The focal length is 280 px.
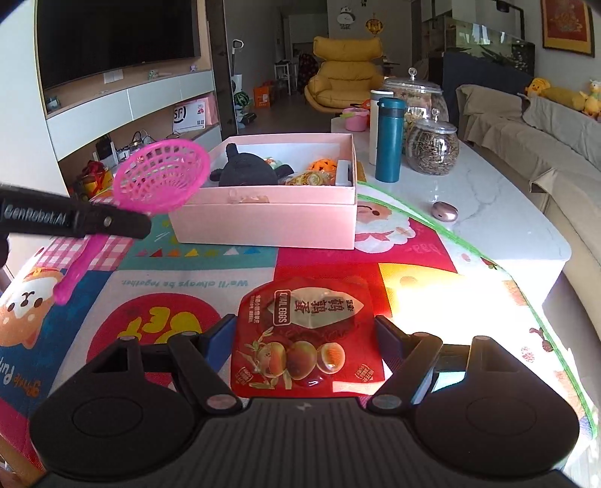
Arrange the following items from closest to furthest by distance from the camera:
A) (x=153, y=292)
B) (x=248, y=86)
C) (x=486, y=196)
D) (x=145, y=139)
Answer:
1. (x=153, y=292)
2. (x=486, y=196)
3. (x=145, y=139)
4. (x=248, y=86)

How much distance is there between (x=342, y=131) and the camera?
1.114 m

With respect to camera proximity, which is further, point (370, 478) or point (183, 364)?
point (183, 364)

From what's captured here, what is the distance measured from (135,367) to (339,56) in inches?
109.07

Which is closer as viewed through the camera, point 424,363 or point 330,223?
point 424,363

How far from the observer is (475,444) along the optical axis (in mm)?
37

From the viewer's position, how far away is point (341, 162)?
0.336m

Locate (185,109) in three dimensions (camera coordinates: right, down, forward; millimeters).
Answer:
(-997, -1210, 1992)

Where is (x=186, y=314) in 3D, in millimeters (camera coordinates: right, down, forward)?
(-100, 52, 222)

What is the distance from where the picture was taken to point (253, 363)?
10.9 centimetres

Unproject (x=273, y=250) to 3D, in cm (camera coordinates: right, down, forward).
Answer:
(-3.1, -0.3, 28.5)

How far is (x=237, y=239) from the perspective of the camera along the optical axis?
0.288 metres

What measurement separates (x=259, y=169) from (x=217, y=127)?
2323 mm

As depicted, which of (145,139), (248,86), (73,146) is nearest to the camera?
(73,146)

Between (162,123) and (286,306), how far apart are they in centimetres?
237.2

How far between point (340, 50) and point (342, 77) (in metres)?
0.291

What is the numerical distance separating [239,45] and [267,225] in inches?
136.11

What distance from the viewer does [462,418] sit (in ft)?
0.148

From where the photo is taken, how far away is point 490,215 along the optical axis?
549 millimetres

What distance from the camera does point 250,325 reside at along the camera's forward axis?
0.399ft

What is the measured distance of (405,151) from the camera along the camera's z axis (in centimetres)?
74.9

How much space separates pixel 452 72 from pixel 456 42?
0.448 meters

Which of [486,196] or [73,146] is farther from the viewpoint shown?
[73,146]
